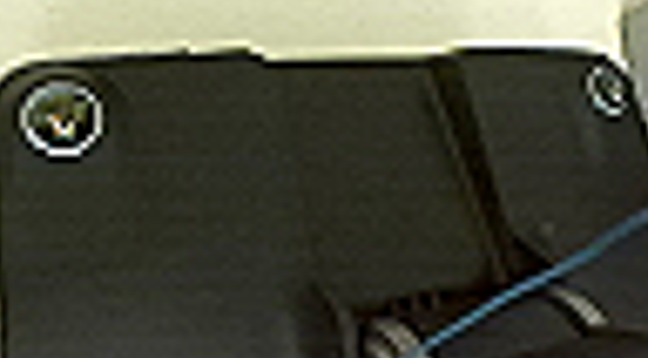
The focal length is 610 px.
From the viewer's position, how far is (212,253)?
462 mm

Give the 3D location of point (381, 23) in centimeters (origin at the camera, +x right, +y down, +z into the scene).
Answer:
(8.8, -23.7, 92.5)

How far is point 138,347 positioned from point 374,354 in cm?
16.5

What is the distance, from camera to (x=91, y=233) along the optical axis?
446mm

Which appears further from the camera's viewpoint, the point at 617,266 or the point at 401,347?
the point at 617,266

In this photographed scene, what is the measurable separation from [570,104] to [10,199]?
52.1 centimetres

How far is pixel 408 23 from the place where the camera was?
94.2 centimetres

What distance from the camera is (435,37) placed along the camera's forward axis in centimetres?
95.6

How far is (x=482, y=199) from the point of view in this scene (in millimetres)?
577

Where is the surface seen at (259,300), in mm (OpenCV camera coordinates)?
(-47, 90, 457)

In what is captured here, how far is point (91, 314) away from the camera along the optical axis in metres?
0.434

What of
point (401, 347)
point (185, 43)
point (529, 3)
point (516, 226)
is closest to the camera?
point (401, 347)

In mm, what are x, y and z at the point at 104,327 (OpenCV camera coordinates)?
(-152, 103, 434)

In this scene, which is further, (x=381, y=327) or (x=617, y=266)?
(x=617, y=266)

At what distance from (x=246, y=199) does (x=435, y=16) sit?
0.605 meters

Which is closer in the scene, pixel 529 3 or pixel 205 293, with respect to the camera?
pixel 205 293

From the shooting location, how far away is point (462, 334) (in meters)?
0.454

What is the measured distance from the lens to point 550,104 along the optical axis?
2.032ft

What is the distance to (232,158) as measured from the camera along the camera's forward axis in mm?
486

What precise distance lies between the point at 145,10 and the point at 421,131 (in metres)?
0.418

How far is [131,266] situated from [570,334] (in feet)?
1.139

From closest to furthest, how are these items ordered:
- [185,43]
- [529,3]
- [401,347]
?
[401,347] < [185,43] < [529,3]

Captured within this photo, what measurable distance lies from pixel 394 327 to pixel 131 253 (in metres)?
0.196
